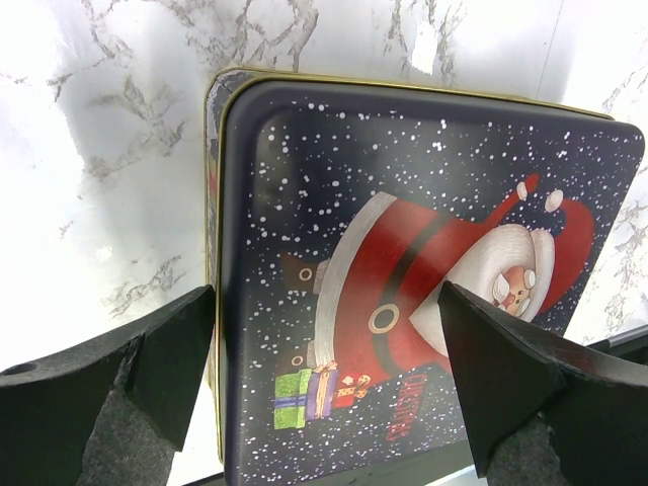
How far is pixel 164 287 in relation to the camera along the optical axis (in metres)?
0.18

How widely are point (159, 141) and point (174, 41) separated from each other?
3.5 centimetres

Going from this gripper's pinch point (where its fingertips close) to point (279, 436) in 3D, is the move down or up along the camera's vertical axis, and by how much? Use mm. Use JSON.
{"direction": "down", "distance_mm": 57}

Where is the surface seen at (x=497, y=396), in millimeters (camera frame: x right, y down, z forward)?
(41, 37, 97)

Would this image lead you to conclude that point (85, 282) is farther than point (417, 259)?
Yes

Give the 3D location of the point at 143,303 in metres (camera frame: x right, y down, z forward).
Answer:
(-0.084, 0.026, 0.177)

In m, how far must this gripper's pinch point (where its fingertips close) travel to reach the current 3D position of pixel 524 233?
0.08

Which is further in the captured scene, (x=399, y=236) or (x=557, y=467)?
(x=399, y=236)

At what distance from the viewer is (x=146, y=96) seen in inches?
5.48

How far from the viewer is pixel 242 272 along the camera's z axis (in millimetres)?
118

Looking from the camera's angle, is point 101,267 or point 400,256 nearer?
point 400,256

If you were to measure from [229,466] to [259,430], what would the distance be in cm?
2.4

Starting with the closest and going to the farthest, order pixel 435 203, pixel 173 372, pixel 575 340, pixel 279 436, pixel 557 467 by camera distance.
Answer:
pixel 557 467 < pixel 173 372 < pixel 435 203 < pixel 279 436 < pixel 575 340

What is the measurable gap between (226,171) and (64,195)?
7.8cm

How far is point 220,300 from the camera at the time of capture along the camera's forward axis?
0.441 ft

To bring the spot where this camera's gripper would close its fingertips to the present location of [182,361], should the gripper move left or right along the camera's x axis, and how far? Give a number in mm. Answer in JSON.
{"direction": "left", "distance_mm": 41}

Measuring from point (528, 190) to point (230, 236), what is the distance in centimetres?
10.7

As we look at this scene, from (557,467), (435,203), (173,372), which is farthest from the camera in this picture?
(435,203)

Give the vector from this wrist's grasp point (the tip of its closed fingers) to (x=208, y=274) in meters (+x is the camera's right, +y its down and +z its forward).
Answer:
(-0.053, -0.005, 0.029)

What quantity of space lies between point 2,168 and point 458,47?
0.18 m

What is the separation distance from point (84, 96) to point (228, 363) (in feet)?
0.34

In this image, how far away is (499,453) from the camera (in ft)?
0.32

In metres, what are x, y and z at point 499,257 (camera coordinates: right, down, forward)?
(0.066, 0.005, 0.155)

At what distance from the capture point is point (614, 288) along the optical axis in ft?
1.10

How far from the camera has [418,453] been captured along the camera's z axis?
19.8 centimetres

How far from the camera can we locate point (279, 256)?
0.392 feet

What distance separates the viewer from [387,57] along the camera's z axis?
0.542 ft
